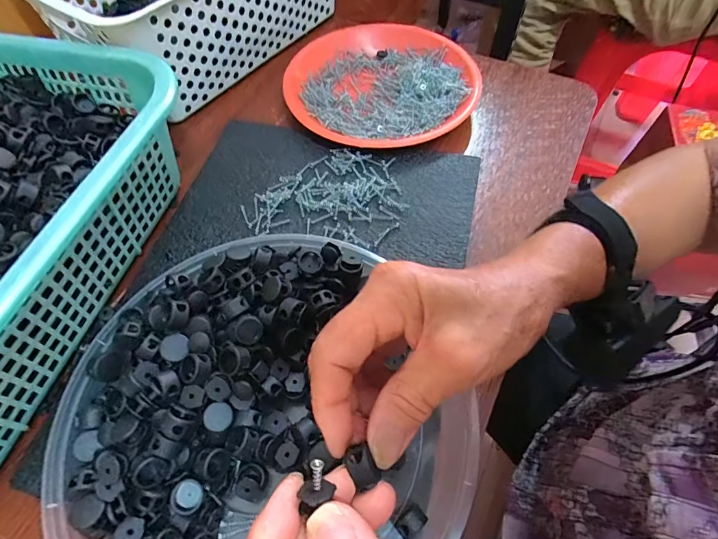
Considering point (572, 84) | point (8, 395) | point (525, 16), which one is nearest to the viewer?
point (8, 395)

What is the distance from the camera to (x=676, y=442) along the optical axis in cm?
24.3

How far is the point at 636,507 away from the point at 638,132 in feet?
3.91

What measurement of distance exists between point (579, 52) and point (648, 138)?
0.34 m

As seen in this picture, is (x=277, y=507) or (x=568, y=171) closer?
(x=277, y=507)

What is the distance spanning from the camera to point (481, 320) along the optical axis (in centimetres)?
16.9

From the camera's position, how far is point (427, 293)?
0.552ft

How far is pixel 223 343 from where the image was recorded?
9.95 inches

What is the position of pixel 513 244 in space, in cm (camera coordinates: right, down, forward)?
(13.0, -2.1, 34.1)

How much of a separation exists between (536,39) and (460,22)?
653 millimetres

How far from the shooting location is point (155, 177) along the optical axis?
322mm

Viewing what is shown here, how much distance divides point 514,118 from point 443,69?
0.09 m

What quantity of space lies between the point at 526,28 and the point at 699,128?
0.35 metres

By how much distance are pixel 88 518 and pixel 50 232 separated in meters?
0.16

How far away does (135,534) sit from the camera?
211mm

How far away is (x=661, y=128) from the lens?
59.1 cm

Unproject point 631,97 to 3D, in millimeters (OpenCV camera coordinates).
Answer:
(698, -442, 1040)

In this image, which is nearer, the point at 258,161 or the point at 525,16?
the point at 258,161

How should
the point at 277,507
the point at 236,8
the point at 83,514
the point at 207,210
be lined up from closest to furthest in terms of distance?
the point at 277,507 → the point at 83,514 → the point at 207,210 → the point at 236,8

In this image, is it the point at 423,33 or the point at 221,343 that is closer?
the point at 221,343

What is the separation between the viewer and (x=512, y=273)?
18.8 centimetres

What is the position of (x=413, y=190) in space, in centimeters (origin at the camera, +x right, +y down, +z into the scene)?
(4.8, -7.0, 35.6)

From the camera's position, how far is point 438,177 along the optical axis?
0.36 m
